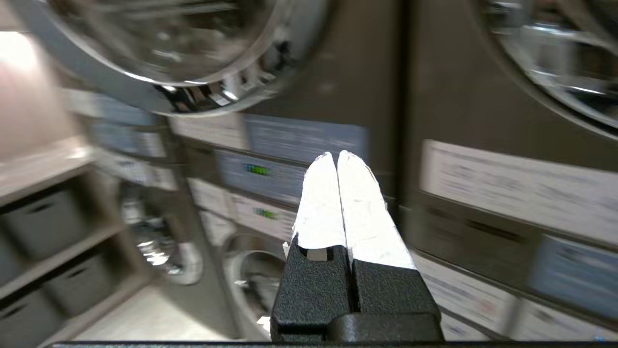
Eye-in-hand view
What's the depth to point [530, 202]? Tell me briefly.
In this image, the depth of point [530, 202] is roughly 40.4 cm.

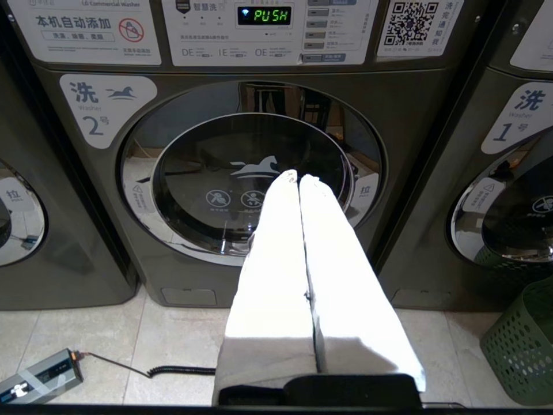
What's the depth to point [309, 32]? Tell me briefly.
In this image, the depth of point [309, 32] is roughly 52.3 cm.

